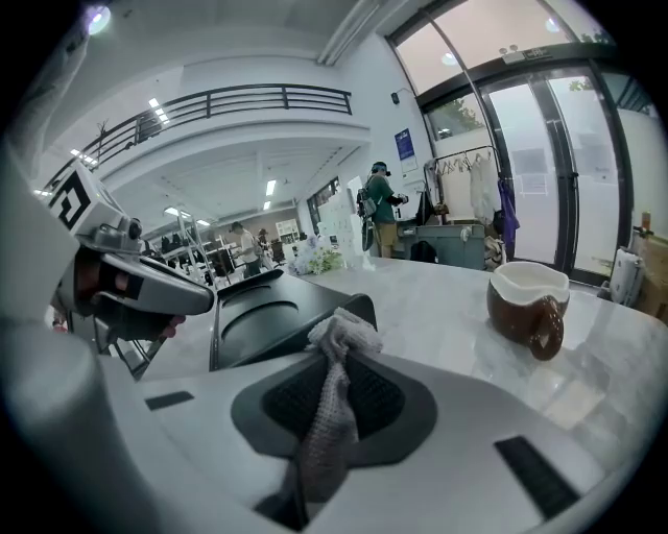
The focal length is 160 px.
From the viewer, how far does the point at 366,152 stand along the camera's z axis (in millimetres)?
2648

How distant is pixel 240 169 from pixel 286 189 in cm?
218.5

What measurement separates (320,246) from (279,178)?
13.015 feet

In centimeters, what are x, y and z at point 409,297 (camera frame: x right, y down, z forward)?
(12.9, 4.7, 26.6)

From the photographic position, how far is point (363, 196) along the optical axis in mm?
1859

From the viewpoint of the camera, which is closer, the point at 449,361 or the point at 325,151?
the point at 449,361

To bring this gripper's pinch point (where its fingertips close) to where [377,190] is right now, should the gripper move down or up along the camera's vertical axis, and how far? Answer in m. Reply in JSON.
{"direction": "up", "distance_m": 1.049}

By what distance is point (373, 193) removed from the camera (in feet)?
5.908

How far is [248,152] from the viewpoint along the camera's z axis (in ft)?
7.583

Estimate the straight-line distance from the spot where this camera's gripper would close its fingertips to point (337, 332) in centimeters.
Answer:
3.3

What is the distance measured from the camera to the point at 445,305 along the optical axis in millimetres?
217

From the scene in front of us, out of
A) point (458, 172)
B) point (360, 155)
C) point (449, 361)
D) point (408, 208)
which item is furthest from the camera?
point (360, 155)

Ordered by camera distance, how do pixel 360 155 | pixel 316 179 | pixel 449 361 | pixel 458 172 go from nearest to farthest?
pixel 449 361, pixel 458 172, pixel 360 155, pixel 316 179

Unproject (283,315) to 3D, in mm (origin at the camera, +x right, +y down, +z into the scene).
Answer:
(-55, 45, 153)

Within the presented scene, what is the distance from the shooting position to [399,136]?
76.58 inches

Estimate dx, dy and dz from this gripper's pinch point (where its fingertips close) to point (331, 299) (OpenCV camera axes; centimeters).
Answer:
(0.1, -2.3, 5.7)

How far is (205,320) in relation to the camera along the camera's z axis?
336 mm

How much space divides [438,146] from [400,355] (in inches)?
115.83

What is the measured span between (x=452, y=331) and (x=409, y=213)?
260.0cm

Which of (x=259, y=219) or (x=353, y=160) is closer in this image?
(x=353, y=160)

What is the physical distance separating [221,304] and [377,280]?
0.319m

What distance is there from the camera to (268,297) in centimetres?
20.5

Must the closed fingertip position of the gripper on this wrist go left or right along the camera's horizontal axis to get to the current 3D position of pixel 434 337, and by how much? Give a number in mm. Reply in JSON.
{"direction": "right", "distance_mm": 125}

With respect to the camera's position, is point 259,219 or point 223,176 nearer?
point 223,176

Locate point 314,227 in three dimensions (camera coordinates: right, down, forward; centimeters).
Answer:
(-82.8, -159.2, 561.1)

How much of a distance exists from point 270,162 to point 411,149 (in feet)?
9.332

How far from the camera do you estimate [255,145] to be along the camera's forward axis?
1.844 meters
